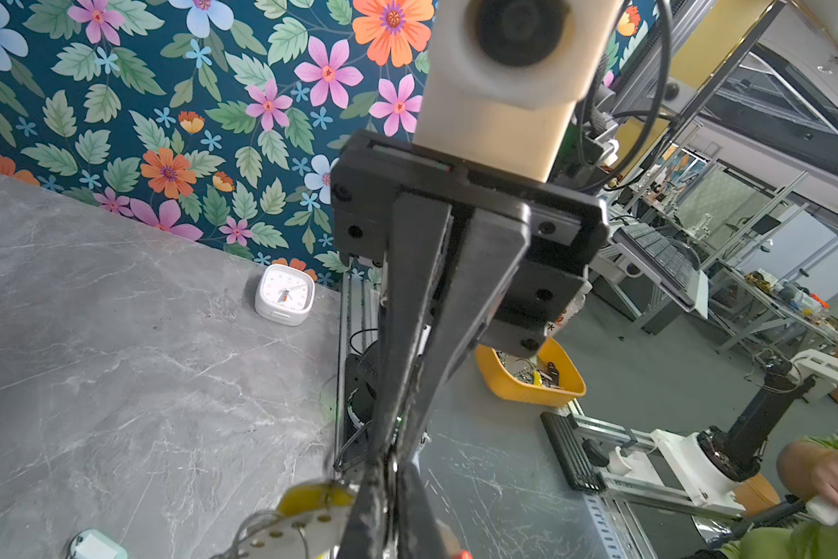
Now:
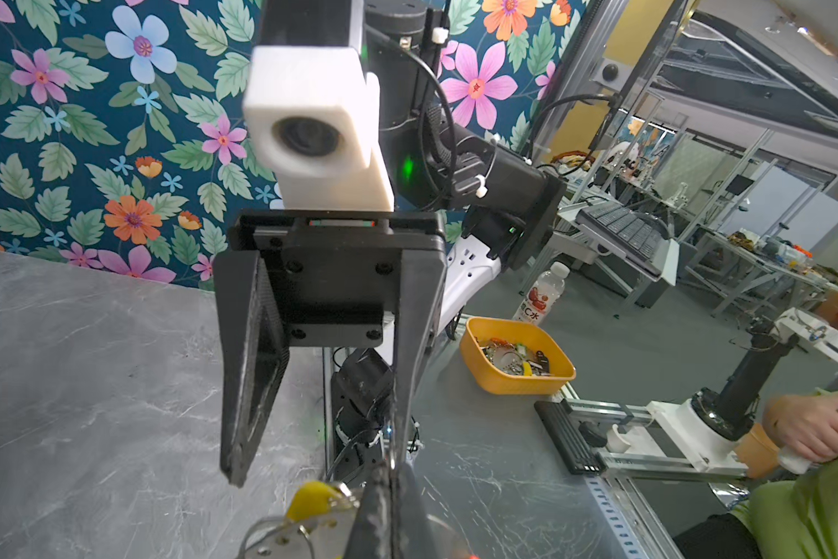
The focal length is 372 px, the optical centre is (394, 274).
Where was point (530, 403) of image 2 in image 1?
[537, 412]
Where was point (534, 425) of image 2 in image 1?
[539, 435]
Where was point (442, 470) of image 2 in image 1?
[446, 465]
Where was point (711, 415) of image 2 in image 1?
[717, 454]
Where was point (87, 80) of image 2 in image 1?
[142, 25]
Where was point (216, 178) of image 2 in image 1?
[255, 143]
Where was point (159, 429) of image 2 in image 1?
[179, 384]
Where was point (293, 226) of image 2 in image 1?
moved
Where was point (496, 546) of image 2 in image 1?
[493, 548]
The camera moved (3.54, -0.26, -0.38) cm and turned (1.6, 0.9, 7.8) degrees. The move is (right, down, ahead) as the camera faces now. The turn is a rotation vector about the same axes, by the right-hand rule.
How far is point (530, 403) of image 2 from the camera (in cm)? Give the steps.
Match in image 1: (537, 412)
Lens distortion: small, but non-square pixels can throw off triangulation
Estimated depth ~ 76.6 cm
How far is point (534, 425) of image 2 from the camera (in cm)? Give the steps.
Match in image 1: (539, 435)
Lens distortion: small, but non-square pixels can throw off triangulation
Estimated depth ~ 72.1 cm
